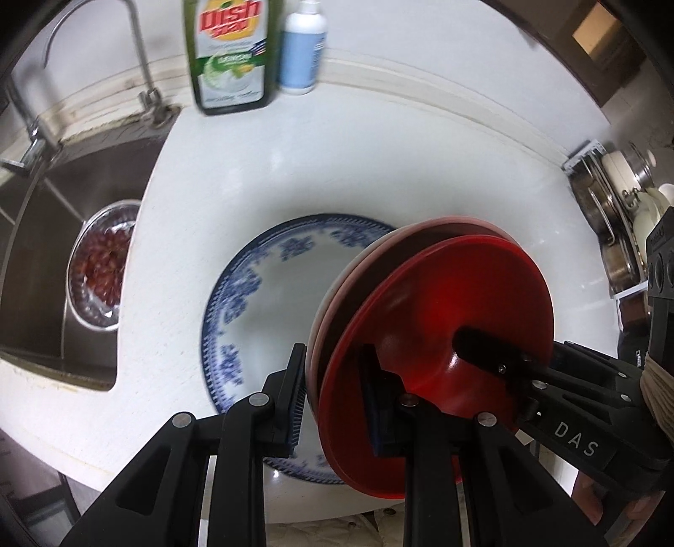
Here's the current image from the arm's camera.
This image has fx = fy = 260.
The blue-and-white plate located at (269,294) sits 18.6 cm from the camera.
Looking at the spot at pixel (547,266) and the spot at pixel (235,398), the one further back is the spot at pixel (547,266).
The range from the camera to the white counter located at (420,167) is 28.6 cm.
Of the spot at pixel (465,213) and the spot at pixel (489,260), the one nearer the lens is the spot at pixel (489,260).
